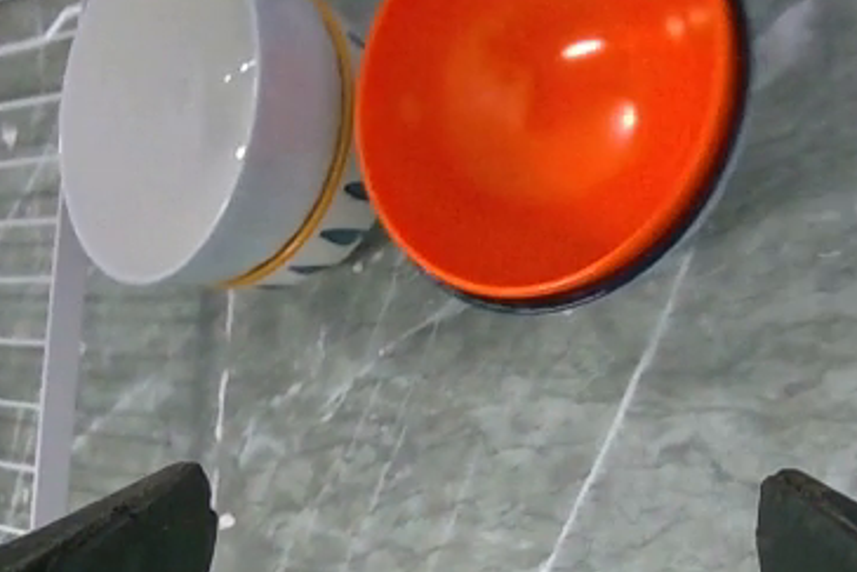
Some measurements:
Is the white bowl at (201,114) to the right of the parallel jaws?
no
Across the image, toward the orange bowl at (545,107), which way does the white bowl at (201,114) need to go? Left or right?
right
